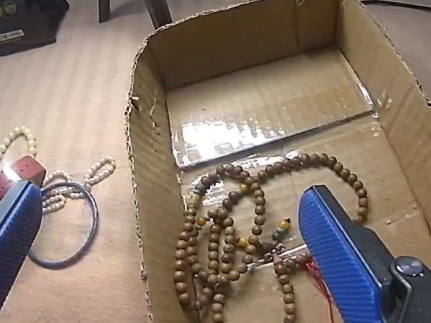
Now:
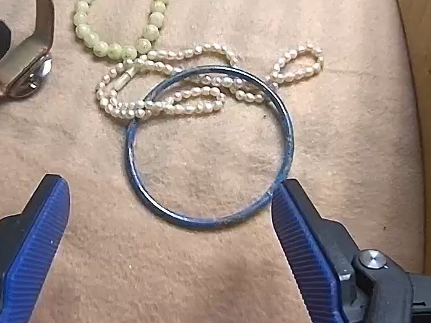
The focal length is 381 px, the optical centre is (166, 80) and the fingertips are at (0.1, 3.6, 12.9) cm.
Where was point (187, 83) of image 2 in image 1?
[47, 195]
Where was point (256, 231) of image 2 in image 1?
[84, 262]
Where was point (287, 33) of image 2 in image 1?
[96, 152]
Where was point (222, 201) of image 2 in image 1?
[68, 250]
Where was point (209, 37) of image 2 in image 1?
[56, 167]
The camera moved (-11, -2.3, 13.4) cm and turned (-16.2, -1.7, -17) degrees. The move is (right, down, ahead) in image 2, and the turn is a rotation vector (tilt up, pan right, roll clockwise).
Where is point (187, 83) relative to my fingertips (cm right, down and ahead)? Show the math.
Match in image 1: (47, 195)
Lens distortion: too large to triangulate
Estimated depth ~ 17.1 cm
Right of the camera = (x - centre x) * depth / focal length = (187 - 166) * 17.1 / 381 = 0.9 cm
Down from the camera = (y - centre y) * depth / focal length = (83 - 80) * 17.1 / 381 = 0.1 cm
From the fingertips = (right, down, depth) - fingertips = (0.9, 0.1, 17.1) - (0.1, 3.6, 12.9) = (0.8, -3.5, 4.2) cm
Is that point where the fingertips would close? no
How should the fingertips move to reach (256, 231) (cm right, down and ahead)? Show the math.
Match in image 1: (84, 262)
Lens distortion: too large to triangulate
Estimated depth ~ 13.7 cm
Right of the camera ~ 3.5 cm
Down from the camera ~ 5.9 cm
From the fingertips = (right, down, depth) - fingertips = (3.5, 5.9, 13.7) - (0.1, 3.6, 12.9) = (3.4, 2.3, 0.8) cm
Is that point where the fingertips would close? no
